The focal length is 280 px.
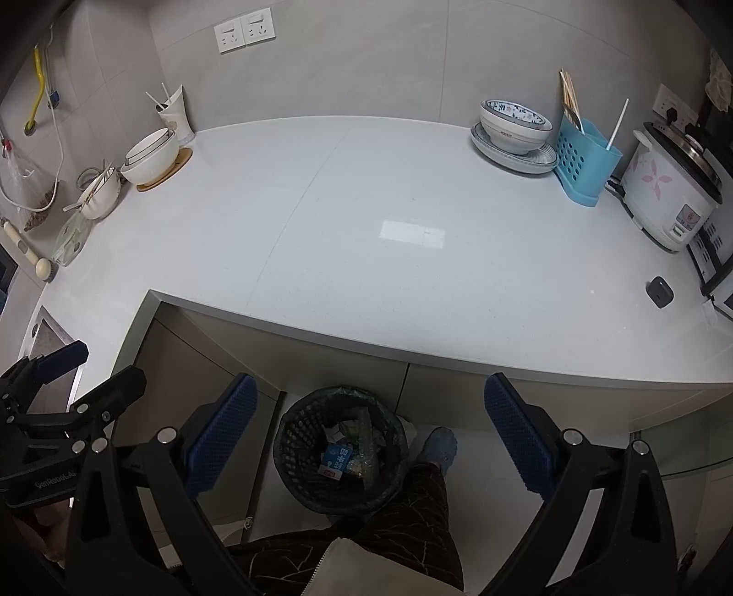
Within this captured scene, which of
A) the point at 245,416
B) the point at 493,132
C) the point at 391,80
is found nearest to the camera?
the point at 245,416

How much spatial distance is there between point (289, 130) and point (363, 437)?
0.736m

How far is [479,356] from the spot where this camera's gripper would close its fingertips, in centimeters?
19.1

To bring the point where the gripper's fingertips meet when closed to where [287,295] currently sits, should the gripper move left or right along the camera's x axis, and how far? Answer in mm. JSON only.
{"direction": "left", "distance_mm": 103}

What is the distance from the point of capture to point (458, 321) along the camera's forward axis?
0.304 metres

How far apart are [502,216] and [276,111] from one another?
0.625 metres

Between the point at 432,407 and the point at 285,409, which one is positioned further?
the point at 285,409

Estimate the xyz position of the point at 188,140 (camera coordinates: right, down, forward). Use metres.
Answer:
(-0.566, -0.486, 0.627)

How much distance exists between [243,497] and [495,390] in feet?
3.496

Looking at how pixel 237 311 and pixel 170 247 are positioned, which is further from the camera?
pixel 170 247

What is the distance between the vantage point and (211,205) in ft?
1.432

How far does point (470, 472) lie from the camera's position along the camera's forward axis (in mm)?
888

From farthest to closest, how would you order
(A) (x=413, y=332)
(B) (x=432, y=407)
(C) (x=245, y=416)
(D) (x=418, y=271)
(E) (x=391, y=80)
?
(B) (x=432, y=407), (E) (x=391, y=80), (D) (x=418, y=271), (A) (x=413, y=332), (C) (x=245, y=416)

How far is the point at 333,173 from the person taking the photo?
0.454 metres

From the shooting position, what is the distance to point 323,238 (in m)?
0.374

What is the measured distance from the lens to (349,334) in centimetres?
30.1

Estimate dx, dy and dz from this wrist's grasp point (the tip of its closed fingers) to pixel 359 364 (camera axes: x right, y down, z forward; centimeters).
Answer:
(-2.3, 6.7, 31.2)

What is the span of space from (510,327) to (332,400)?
43.9 centimetres

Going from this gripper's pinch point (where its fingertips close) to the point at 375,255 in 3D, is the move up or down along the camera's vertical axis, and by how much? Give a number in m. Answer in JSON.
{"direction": "up", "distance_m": 0.092}

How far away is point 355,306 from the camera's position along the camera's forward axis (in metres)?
0.318

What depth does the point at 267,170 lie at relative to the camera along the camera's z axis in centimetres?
47.8

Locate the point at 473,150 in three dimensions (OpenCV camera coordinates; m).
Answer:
(0.206, -0.303, 0.494)

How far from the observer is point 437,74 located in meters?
0.452

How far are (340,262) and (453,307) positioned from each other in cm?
14.8

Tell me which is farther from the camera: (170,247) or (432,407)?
(432,407)

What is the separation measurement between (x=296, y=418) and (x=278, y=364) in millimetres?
127

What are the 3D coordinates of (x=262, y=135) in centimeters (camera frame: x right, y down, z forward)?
(-27.0, -39.9, 57.1)
